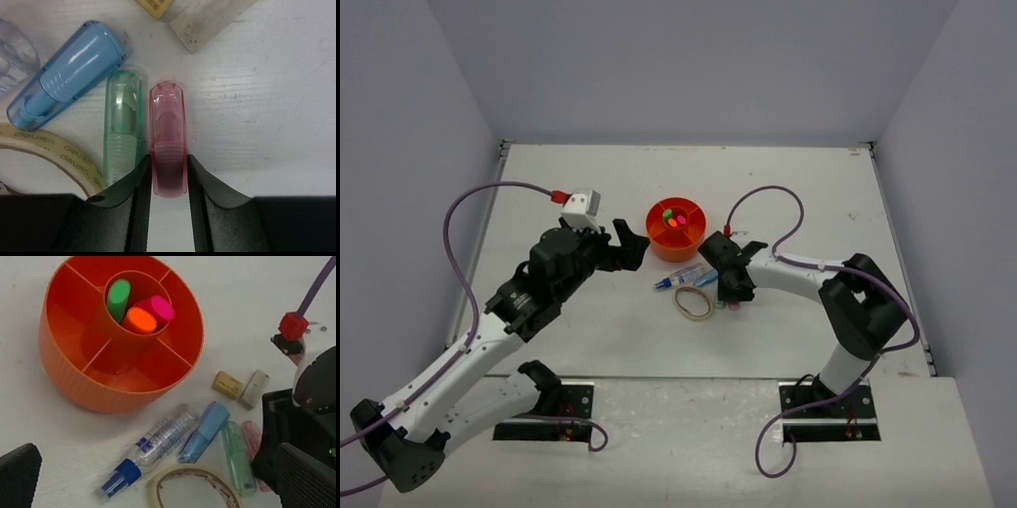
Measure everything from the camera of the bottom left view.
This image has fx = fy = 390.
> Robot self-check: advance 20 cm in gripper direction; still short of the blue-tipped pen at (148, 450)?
No.
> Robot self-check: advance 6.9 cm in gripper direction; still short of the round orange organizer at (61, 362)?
Yes.
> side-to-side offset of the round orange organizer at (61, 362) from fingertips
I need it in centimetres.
left 8.5
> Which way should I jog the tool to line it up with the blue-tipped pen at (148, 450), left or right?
left
